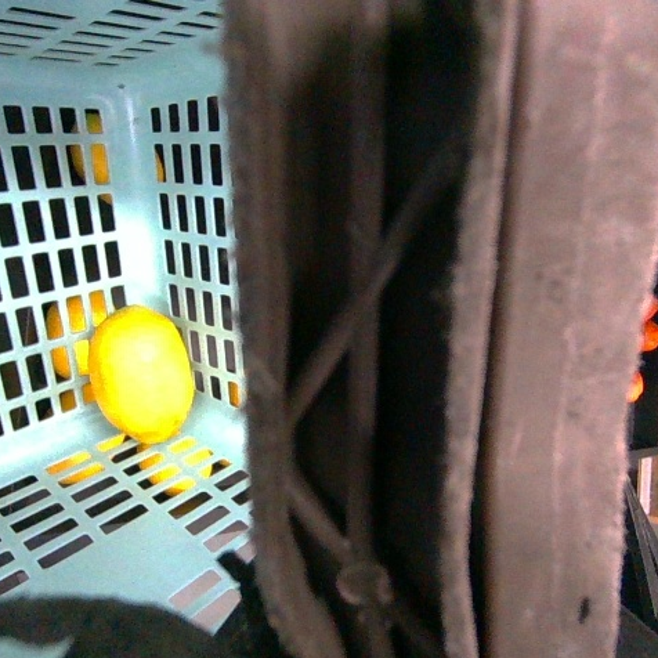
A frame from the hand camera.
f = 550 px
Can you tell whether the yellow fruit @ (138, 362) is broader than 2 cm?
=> Yes
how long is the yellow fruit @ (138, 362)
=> Approx. 8.1 cm
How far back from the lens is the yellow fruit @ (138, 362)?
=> Approx. 31.3 cm
